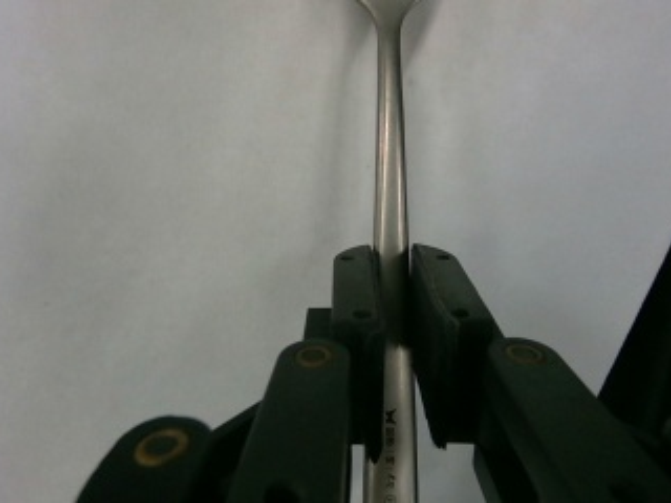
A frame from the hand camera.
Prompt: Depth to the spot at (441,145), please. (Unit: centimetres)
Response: Around 12.5 centimetres.

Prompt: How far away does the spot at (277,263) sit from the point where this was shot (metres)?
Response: 0.127 metres or so.

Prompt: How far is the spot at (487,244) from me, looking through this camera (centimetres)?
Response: Roughly 12.7 centimetres from the viewpoint.

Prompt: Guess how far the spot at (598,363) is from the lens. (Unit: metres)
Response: The camera is 0.130 metres from the spot at (598,363).

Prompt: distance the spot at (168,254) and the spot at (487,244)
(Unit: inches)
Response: Just about 3.5 inches.

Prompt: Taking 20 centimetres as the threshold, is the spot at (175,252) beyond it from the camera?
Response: no

